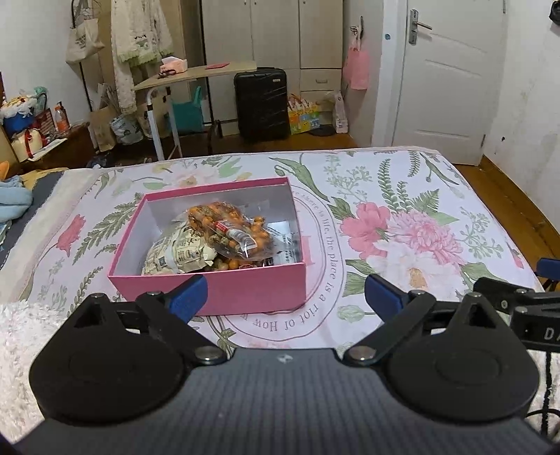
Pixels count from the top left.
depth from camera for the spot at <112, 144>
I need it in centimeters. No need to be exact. 158 centimeters
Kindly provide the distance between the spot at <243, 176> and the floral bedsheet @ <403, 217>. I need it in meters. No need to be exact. 0.41 meters
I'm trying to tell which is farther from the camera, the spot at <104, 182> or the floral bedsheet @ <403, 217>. the spot at <104, 182>
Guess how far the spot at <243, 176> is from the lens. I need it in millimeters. 680 millimeters
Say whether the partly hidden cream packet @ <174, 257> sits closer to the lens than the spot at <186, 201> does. yes
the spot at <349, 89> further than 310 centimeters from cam no
